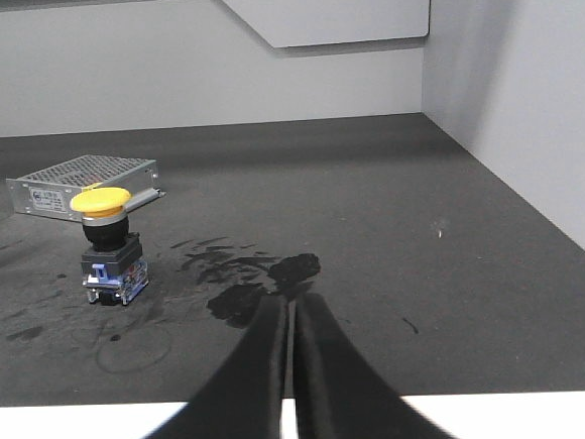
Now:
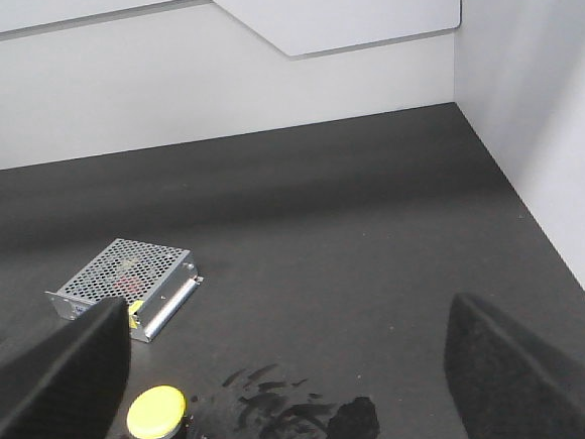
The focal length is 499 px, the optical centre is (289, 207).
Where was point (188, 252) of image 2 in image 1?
[153, 161]
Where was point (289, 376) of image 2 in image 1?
[238, 243]
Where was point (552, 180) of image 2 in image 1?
[499, 116]
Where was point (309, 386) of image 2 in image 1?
[256, 248]
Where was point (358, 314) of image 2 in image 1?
[312, 212]
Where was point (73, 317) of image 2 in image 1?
[28, 206]
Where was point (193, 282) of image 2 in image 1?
[154, 191]
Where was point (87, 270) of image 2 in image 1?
[51, 169]
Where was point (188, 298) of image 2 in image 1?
[147, 202]
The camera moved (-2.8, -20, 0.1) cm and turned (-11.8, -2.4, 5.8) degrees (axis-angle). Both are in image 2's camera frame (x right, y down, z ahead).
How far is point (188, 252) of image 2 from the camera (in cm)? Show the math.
Match in image 1: (153, 161)
Lens distortion: small
Without the rotation = (153, 161) rotated by (11.8, 2.4, -5.8) degrees = (161, 69)
Parallax in y = 69 - 252 = -183 px
Pixels from centre = 69 - 207 = -138 px
Depth = (focal length · move down - pixels from centre · move ahead) / parallax = (499 · (-20) - (-138) · 0.1) / (-183) = (-9980 - (-13.8)) / (-183) = -9966.2 / (-183) = 54.5 cm
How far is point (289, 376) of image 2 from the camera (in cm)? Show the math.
Match in image 1: (238, 243)
Lens distortion: small
Without the rotation = (238, 243) rotated by (11.8, 2.4, -5.8) degrees = (258, 144)
Parallax in y = 144 - 376 = -232 px
Pixels from centre = 144 - 207 = -63 px
Depth = (focal length · move down - pixels from centre · move ahead) / parallax = (499 · (-20) - (-63) · 0.1) / (-232) = (-9980 - (-6.3)) / (-232) = -9973.7 / (-232) = 43.0 cm
